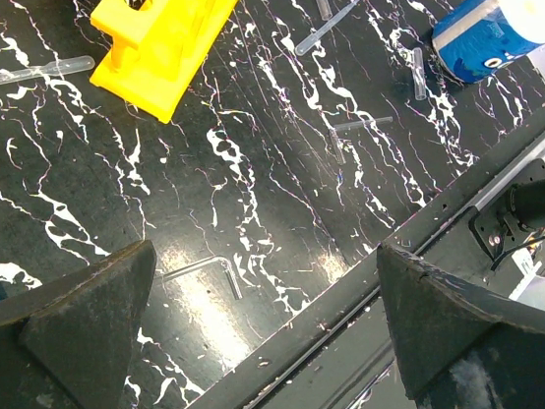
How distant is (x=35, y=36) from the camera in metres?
0.339

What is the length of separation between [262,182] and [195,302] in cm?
13.6

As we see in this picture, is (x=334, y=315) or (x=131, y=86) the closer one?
(x=131, y=86)

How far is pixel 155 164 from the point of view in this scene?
0.357 m

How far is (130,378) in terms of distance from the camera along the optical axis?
12.27 inches

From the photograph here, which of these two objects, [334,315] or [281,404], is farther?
[334,315]

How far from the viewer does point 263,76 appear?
0.425 metres

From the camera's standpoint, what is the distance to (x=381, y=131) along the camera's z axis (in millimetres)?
476

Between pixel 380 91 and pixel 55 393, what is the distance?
0.485m

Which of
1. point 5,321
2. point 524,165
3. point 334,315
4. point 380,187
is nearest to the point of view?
point 5,321

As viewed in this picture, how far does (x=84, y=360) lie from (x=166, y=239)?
258 millimetres

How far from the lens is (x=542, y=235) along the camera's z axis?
1.737 ft

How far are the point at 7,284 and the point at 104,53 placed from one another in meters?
0.221

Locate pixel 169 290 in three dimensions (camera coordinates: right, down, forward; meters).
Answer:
(-0.091, 0.076, 0.338)

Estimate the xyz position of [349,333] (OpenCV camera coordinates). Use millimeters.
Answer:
(80, 134, 398)

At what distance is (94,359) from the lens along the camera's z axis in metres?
0.099

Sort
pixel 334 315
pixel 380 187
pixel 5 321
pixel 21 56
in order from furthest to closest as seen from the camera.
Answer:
pixel 380 187
pixel 334 315
pixel 21 56
pixel 5 321

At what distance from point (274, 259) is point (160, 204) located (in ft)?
0.402

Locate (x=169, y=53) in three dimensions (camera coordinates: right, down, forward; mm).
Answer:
(-100, -147, 370)

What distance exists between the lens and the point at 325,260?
1.333 ft

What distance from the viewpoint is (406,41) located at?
531 mm

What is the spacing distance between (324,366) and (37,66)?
38.7cm
